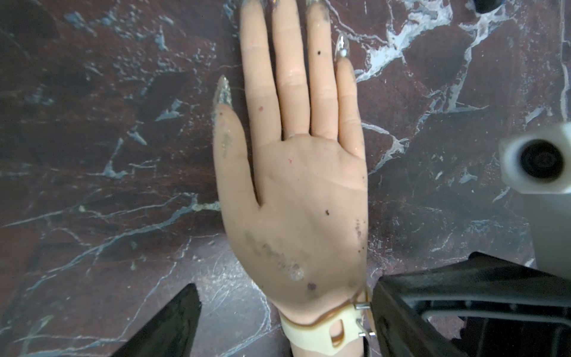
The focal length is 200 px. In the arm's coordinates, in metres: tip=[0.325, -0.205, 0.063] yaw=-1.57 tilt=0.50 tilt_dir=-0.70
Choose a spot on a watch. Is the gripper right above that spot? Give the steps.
Watch: at (321, 330)
Where the gripper would land: (278, 279)
Gap right in the image: about 0.025 m
Gap up in the image: about -0.032 m
Image right, in the arm's axes = (cos(yaw), sin(yaw)) = (cos(-1.57), sin(-1.57)) = (0.001, -1.000)
Image up, in the arm's axes = (-sin(yaw), cos(yaw)) = (1.000, 0.001)
Move = gap right * image right + gap up * image up = 0.025 * (0.001, -1.000) + (-0.032) * (1.000, 0.001) = (-0.032, -0.025) m
Goal = tip + move = (0.325, -0.205) + (-0.032, -0.025) = (0.293, -0.230) m
Length of the move = sqrt((-0.032)^2 + (-0.025)^2) = 0.041 m
Lined up (within 0.02 m)? 0.041 >= 0.02, so no
